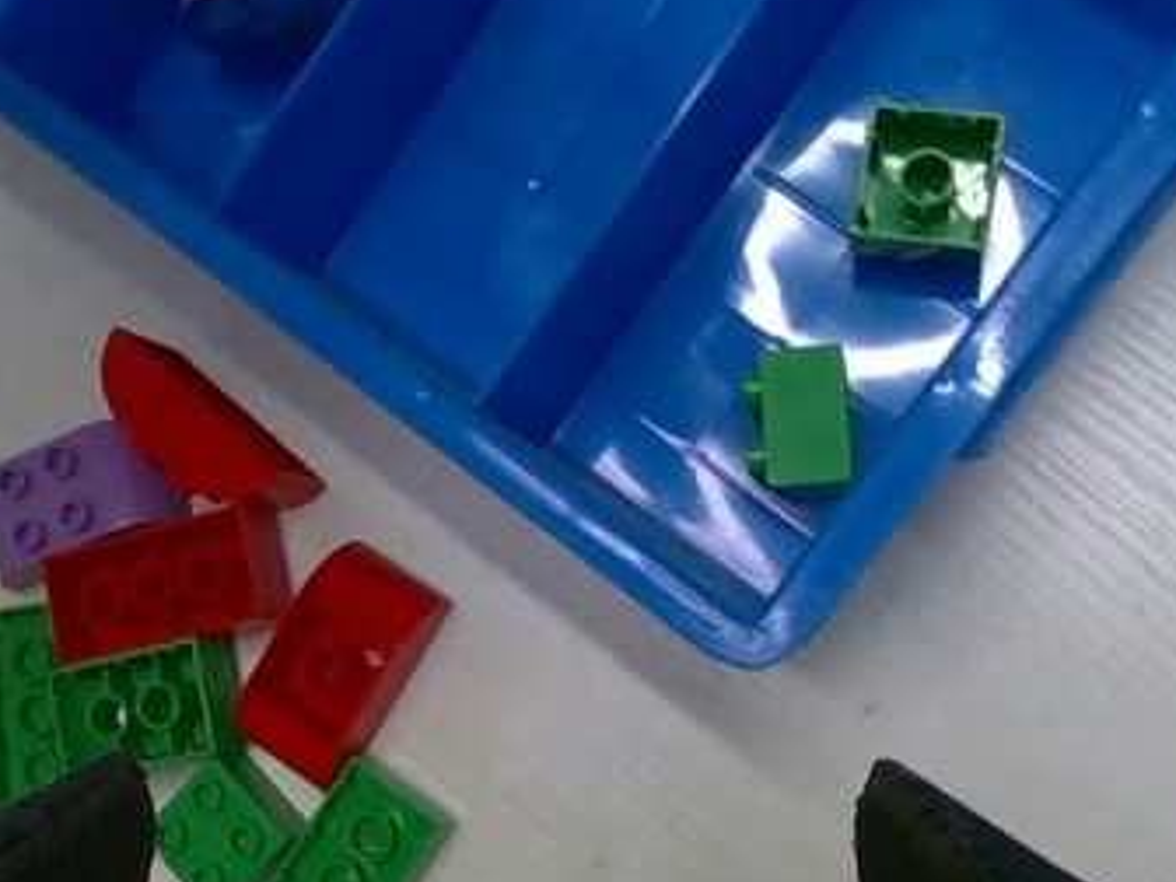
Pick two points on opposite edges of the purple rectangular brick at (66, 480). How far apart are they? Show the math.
Physical size ≈ 3.0 cm
Edge pixels: (50, 443), (92, 536)
Size in pixels = √((92 - 50)² + (536 - 443)²) = 102 px
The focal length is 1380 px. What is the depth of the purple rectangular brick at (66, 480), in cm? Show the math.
Distance = focal length · physical size / size in pixels = 1380 · 3.0 / 102 = 40.6 cm
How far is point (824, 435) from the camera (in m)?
0.313
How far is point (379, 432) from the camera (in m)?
0.380
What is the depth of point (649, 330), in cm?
35.5
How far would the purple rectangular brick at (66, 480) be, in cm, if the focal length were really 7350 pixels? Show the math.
Distance = focal length · physical size / size in pixels = 7350 · 3.0 / 102 = 216.2 cm
